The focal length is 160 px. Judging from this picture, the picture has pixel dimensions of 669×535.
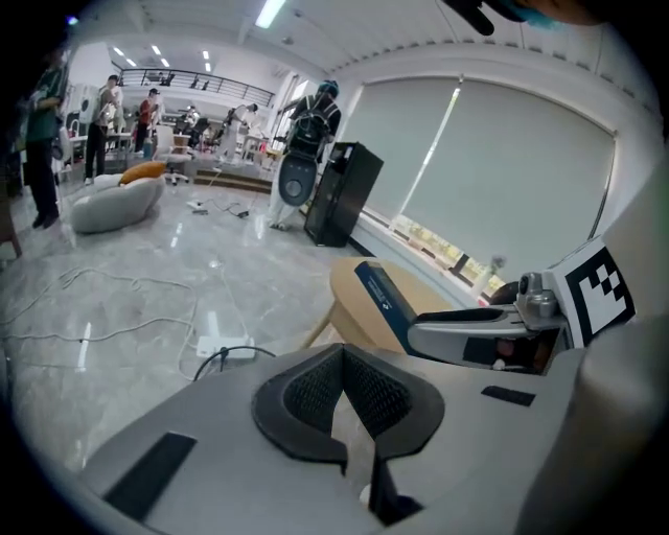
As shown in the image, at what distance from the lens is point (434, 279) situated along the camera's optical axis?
1262 mm

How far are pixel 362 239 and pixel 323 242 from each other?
510 millimetres

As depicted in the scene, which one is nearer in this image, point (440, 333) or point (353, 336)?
point (440, 333)

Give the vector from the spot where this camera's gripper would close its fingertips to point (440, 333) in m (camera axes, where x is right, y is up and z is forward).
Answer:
(0.075, -0.003, 0.001)

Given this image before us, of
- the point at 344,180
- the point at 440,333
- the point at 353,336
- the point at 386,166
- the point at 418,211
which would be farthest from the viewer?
the point at 386,166

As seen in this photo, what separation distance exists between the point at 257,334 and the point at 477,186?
1.940 meters

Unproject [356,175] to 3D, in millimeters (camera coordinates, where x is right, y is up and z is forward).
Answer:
(162, 823, 1315)

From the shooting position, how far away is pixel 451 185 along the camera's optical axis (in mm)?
1237

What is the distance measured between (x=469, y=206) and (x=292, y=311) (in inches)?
65.44

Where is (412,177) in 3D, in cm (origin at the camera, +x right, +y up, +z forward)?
(80.9, 98.0, 152.4)

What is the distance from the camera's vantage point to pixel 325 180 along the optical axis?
147.2 cm

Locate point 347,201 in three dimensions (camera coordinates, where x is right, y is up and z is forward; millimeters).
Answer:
(81, 618, 1449)

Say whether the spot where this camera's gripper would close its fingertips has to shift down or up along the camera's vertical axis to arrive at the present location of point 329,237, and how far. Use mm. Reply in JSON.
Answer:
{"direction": "up", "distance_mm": 343}

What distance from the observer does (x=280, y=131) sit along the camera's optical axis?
4.716m

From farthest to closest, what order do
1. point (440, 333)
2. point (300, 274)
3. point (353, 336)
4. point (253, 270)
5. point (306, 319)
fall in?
point (300, 274), point (253, 270), point (306, 319), point (353, 336), point (440, 333)

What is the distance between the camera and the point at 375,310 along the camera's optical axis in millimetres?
357

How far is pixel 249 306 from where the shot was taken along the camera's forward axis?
0.714 m

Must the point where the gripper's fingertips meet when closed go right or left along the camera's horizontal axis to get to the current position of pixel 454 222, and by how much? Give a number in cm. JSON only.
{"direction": "right", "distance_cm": 106.7}

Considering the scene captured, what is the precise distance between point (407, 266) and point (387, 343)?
1.317 meters

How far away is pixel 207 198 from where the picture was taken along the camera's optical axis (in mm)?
1575

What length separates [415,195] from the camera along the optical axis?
152.6 cm

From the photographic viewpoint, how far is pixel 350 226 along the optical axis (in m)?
1.674

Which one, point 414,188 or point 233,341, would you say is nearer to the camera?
point 233,341

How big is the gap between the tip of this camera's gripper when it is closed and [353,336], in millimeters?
281

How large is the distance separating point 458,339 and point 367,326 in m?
0.217

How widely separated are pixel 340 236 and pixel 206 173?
266.2 cm

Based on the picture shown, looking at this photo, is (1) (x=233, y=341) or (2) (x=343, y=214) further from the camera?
(2) (x=343, y=214)
